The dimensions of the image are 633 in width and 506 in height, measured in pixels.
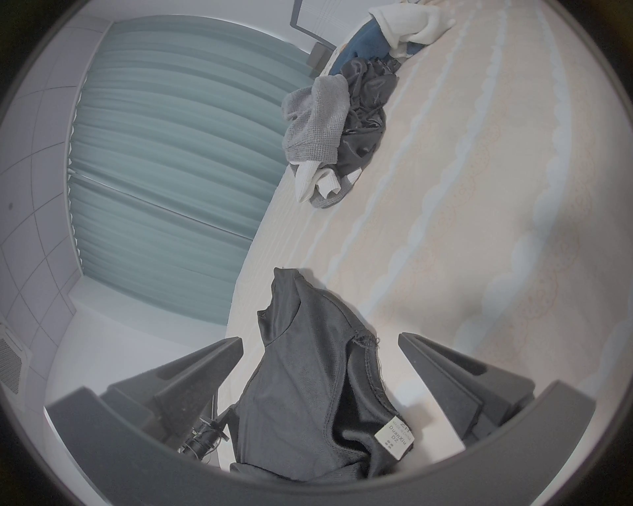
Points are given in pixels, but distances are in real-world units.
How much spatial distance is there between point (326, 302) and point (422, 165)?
6.75 inches

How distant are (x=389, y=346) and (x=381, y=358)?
0.013m

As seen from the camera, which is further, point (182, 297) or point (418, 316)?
point (182, 297)

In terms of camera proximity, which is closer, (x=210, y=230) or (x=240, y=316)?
(x=240, y=316)

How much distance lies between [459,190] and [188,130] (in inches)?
68.64

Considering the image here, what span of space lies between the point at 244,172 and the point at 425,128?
1.496 m

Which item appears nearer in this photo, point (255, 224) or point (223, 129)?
point (223, 129)

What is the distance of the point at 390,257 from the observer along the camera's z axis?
0.144m

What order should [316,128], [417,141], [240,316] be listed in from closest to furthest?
[417,141], [316,128], [240,316]

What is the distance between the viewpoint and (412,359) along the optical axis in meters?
0.072

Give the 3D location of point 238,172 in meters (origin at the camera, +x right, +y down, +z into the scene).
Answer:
(-0.667, -0.694, 1.303)

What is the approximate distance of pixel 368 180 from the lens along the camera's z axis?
20.9 centimetres

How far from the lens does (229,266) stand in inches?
69.88

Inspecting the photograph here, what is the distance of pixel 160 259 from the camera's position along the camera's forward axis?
58.67 inches

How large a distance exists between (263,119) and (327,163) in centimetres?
139.8

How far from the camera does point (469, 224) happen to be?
89 mm

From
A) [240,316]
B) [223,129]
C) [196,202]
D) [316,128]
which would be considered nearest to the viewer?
[316,128]

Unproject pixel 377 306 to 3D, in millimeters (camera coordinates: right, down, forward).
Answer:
(53, 45, 139)

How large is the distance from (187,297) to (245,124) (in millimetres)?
2094

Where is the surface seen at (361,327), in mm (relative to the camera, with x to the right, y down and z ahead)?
(38, 62, 135)

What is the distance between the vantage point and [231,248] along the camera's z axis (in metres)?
1.670

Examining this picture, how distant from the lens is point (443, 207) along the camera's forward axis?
10.9 cm

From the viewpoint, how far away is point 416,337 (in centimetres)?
7.7
